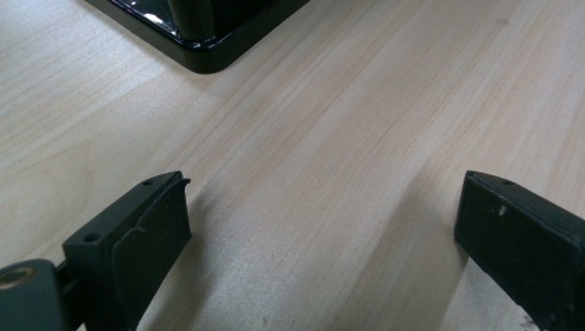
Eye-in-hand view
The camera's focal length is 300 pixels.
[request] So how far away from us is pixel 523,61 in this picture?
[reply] 137 mm
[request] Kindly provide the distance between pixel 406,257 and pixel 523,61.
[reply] 112 mm
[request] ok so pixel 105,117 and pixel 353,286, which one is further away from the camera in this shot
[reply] pixel 105,117
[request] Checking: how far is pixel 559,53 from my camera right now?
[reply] 140 mm
